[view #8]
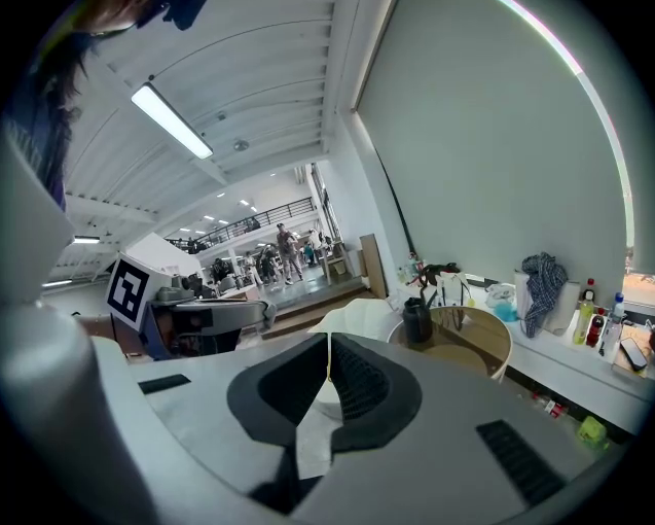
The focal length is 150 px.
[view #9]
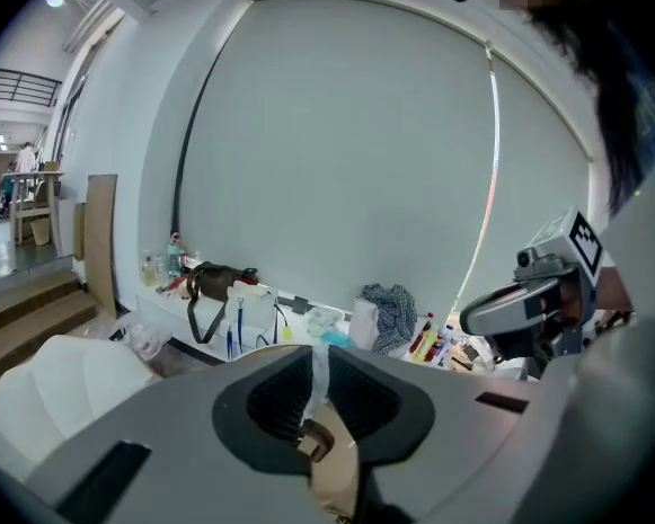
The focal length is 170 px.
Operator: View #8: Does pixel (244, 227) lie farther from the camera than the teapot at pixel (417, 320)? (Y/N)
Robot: Y
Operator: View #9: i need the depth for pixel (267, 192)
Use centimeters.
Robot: 76 cm
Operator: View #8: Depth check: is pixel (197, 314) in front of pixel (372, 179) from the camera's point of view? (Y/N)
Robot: Y
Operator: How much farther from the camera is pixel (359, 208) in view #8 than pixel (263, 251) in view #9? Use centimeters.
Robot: 130 cm
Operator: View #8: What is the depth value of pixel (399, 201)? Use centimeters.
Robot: 156 cm
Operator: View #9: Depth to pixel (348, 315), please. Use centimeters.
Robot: 89 cm
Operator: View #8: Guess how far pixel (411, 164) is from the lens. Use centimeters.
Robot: 112 cm
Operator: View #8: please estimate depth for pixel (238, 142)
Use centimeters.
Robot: 145 cm
